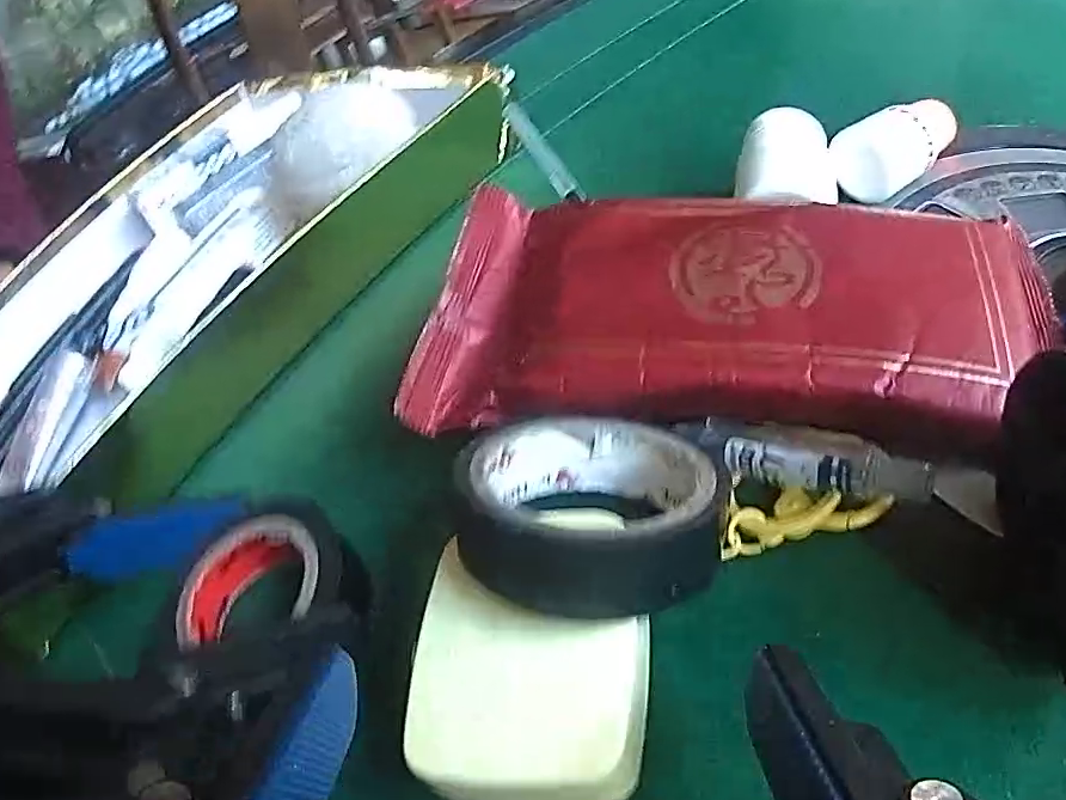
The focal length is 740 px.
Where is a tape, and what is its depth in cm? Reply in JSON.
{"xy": [662, 482], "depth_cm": 15.8}
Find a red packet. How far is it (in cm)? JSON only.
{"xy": [888, 325], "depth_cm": 15.8}
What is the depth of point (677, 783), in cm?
13.3
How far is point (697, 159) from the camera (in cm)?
28.0
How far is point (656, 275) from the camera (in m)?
0.18
